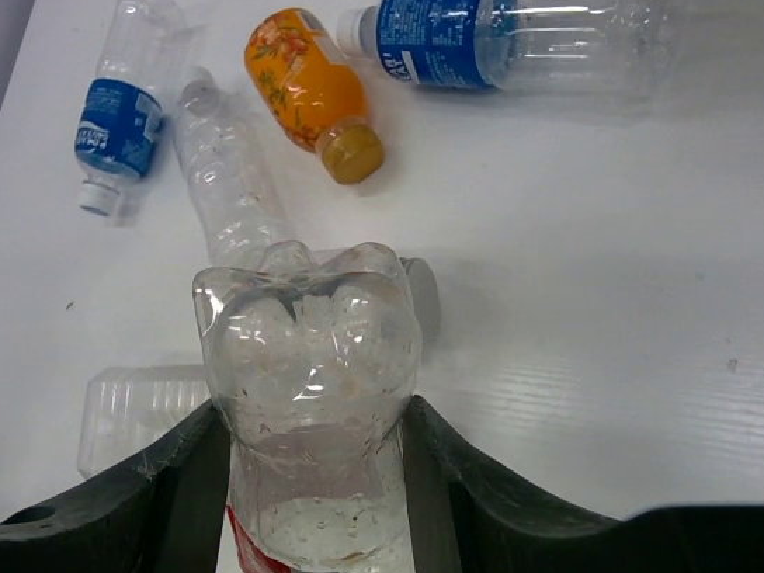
Input: If you ran a tape measure from the lens to each object, which of the orange bottle @ (302, 77) or the large squarish bottle @ (312, 344) would give the smaller reading?
[A] the orange bottle [B] the large squarish bottle
Output: [B] the large squarish bottle
Input: If a pointer moved straight across the picture from left to right, would it pass the blue-labelled bottle @ (118, 131) before the large squarish bottle @ (312, 344)?
[A] no [B] yes
Output: [B] yes
Input: Going sideways from the right border of the picture to the orange bottle @ (302, 77), would the path cross the blue-labelled bottle @ (118, 131)'s horizontal position?
[A] yes [B] no
Output: [B] no
